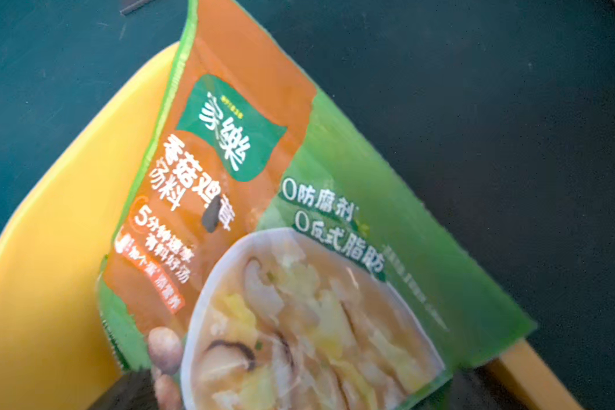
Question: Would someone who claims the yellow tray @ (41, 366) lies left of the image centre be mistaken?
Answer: No.

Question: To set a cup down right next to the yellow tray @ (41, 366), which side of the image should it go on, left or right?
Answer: Left.

